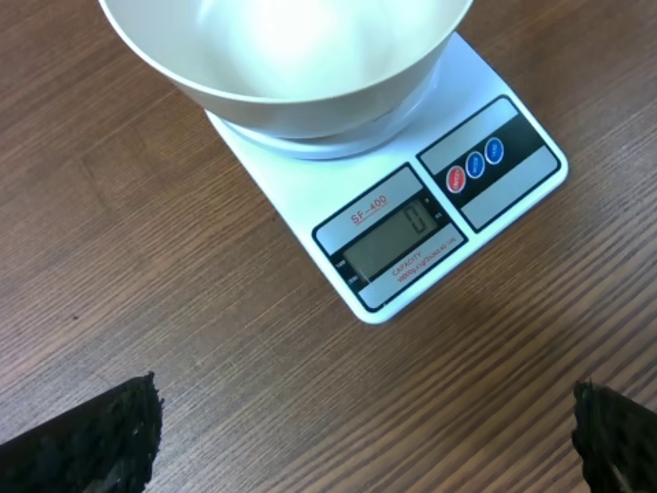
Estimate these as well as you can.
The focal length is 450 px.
Operator: Please state the horizontal and vertical adjustment that aligns the gripper's axis with the bowl at [281, 82]. Use a full sentence.
Robot: Before approaching the bowl at [281, 82], the arm must first move 5.2 centimetres to the left and 4.7 centimetres up.
Operator: Along the gripper's pointing direction, would the scale at [398, 232] lie beyond a 6 centimetres advance?
Robot: yes
Operator: From the camera, how far is the bowl at [281, 82]? Use a full sentence.
Robot: Measured from the camera, the bowl at [281, 82] is 24.3 centimetres away.
Operator: quick check: the scale at [398, 232] left or right of the tool tip
Use a full sentence.
Robot: Compared with the jaws, the scale at [398, 232] is off to the right.
